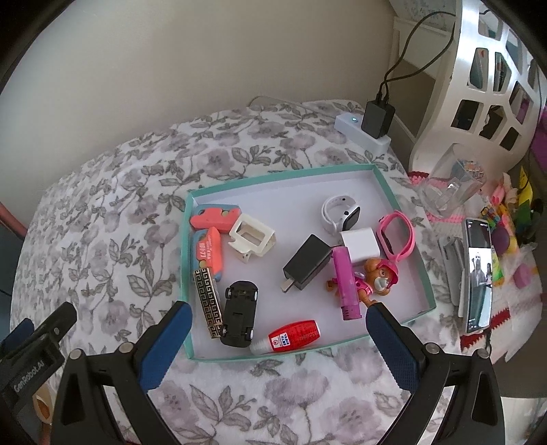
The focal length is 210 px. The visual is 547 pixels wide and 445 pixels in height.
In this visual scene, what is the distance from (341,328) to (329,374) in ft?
0.183

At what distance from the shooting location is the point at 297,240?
0.274 meters

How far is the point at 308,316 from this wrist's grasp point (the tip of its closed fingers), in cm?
11.7

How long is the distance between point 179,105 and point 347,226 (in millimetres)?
530

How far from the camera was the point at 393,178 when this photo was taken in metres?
0.317

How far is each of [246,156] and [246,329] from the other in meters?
0.290

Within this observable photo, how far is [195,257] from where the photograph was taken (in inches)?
9.91

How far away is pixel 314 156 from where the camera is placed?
1.141 feet

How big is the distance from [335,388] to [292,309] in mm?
109

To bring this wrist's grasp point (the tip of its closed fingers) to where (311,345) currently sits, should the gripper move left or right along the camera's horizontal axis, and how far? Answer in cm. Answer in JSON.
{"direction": "right", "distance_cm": 3.7}

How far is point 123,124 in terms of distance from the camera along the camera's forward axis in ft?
1.423

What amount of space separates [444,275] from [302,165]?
289mm

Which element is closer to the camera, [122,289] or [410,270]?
[410,270]

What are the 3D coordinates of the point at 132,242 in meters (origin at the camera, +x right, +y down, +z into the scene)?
(-0.248, 0.002, 0.299)

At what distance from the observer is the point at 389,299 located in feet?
0.749

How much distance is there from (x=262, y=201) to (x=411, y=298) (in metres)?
0.248

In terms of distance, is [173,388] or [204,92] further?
[204,92]

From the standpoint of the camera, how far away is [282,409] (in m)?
0.182

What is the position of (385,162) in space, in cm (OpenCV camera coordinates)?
(20.2, -14.7, 33.6)

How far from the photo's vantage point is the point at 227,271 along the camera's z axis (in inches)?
10.29

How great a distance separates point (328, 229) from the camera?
26.9 cm

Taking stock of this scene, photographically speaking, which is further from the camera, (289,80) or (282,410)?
(289,80)

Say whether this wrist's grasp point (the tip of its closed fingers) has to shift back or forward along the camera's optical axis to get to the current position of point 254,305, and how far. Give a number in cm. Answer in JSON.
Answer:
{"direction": "forward", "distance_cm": 8.8}

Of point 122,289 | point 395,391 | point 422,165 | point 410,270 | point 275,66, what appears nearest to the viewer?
point 395,391

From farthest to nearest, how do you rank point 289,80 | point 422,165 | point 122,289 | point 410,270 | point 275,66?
point 289,80 > point 275,66 > point 422,165 > point 122,289 > point 410,270

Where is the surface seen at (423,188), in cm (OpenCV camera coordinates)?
(26.3, -9.5, 30.4)

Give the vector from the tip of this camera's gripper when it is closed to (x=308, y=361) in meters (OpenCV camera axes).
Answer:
(0.034, 0.098, 0.078)
